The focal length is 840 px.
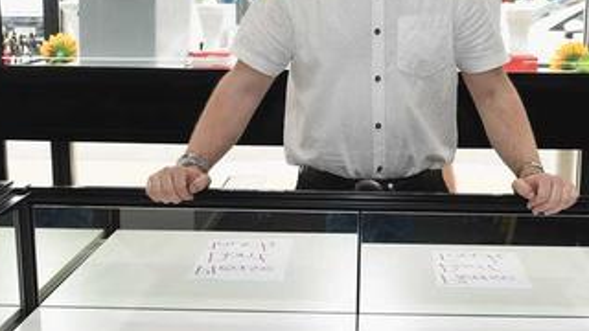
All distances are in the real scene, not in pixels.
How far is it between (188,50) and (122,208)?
4.89 feet

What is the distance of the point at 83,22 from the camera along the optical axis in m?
2.67

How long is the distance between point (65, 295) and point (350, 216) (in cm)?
45

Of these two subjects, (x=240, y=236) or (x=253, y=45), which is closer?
(x=240, y=236)

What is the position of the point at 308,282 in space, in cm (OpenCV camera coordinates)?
(2, 18, 131)

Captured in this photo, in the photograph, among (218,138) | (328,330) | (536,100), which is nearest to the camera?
(328,330)

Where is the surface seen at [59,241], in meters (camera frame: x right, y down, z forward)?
(-0.37, 0.12, 1.37)

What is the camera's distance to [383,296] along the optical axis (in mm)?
1263

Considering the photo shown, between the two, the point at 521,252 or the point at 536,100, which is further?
the point at 536,100

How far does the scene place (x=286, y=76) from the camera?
249 centimetres

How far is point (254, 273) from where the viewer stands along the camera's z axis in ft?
4.45

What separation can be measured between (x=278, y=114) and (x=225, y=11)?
643 millimetres

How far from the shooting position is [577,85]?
7.92ft

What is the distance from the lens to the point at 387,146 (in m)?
1.83

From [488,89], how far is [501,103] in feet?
0.17

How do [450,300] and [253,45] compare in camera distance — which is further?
[253,45]

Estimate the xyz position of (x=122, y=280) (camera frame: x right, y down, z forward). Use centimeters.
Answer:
(-26, 18, 134)

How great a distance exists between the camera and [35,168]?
2.88 m

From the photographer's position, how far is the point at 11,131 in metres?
2.62

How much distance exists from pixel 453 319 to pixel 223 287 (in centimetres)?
35

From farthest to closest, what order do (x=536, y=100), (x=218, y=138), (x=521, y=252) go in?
(x=536, y=100) → (x=218, y=138) → (x=521, y=252)

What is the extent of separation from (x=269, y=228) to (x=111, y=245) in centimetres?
27

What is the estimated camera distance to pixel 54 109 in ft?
8.48
